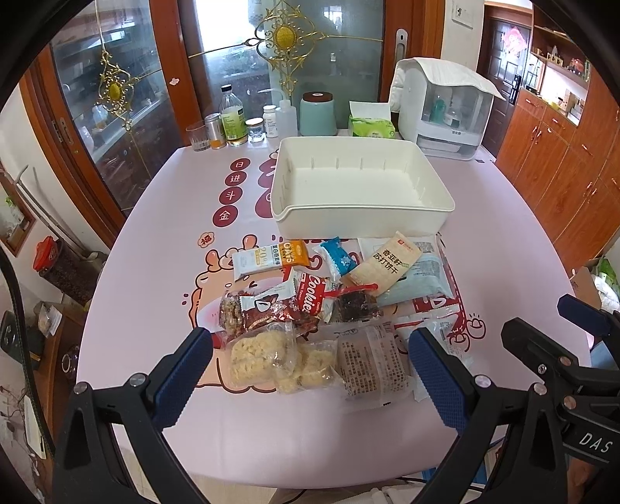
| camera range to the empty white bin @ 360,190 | 48.9 cm. |
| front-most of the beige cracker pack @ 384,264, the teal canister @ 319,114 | The beige cracker pack. |
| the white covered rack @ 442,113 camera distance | 47.7 cm. |
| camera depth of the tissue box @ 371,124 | 57.6 cm. |
